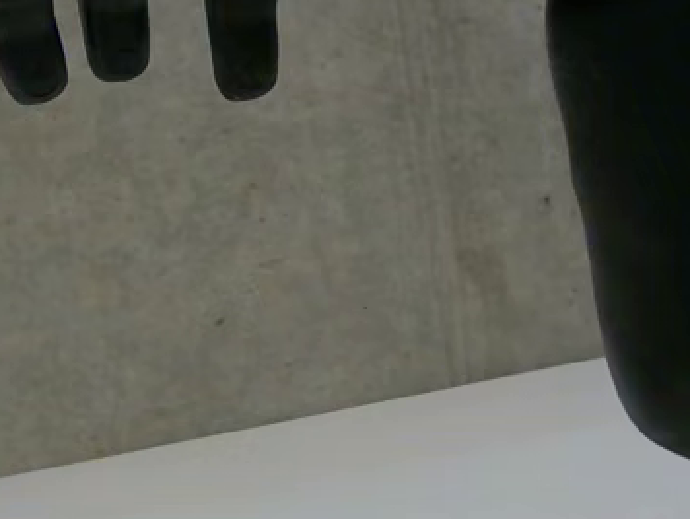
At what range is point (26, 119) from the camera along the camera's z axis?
621mm

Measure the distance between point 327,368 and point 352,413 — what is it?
4.7 cm

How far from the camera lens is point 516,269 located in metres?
0.711

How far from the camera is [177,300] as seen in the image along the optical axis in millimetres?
655

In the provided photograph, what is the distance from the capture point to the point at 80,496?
563mm

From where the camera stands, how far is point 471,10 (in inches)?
27.02

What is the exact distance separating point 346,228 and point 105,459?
11.48 inches

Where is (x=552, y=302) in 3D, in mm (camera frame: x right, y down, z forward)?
(188, 40, 720)

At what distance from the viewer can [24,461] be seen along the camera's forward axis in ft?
2.086

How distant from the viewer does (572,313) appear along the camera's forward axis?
2.378ft

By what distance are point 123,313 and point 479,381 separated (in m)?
0.327

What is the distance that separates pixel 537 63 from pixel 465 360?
26.9 cm

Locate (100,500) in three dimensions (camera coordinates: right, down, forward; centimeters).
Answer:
(-18.5, 18.2, 54.9)

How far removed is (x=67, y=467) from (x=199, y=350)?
0.504ft

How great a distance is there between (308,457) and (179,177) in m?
0.259

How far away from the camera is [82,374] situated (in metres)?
0.643

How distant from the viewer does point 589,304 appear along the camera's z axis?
0.727 meters

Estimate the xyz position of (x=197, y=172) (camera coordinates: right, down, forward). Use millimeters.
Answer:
(-127, -74, 651)
